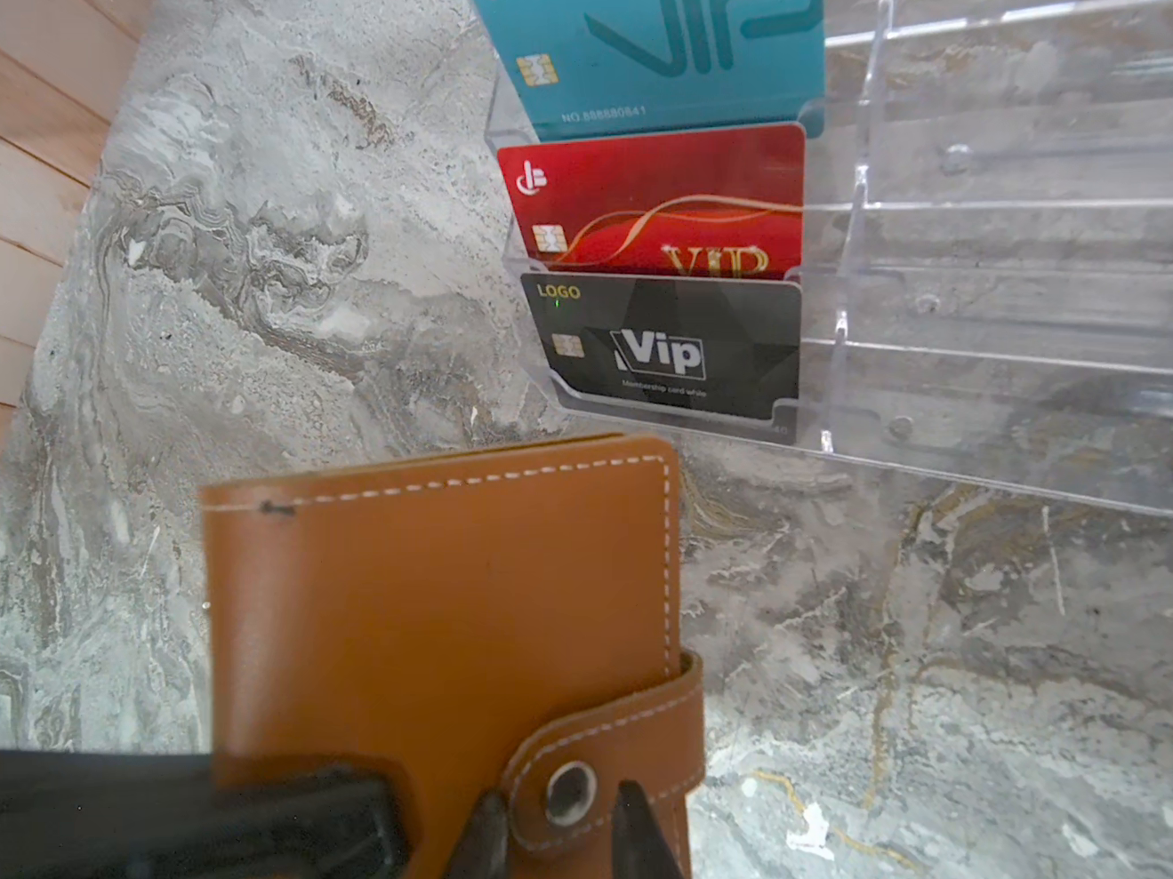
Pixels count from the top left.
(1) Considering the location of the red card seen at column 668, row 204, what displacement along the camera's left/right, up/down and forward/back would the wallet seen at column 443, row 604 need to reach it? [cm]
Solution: right: 4.6, up: 8.6 and forward: 7.1
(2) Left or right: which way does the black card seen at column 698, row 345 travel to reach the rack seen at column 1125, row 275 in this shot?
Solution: right
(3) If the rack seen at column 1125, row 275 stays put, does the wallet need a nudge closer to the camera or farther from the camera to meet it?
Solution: farther
